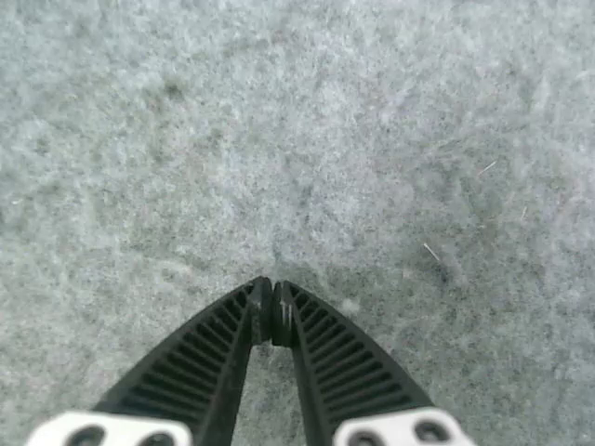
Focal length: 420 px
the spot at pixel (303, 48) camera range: 139 mm
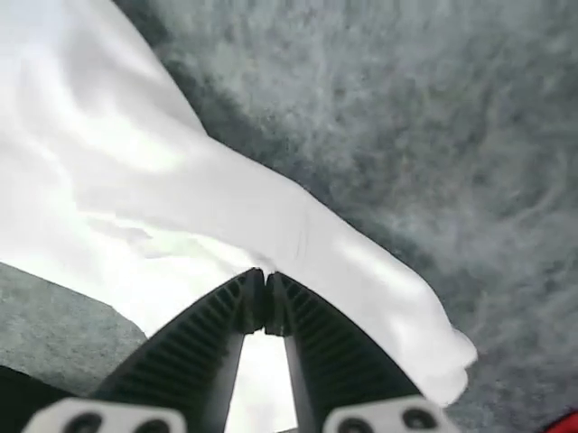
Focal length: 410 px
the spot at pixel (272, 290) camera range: 124 mm
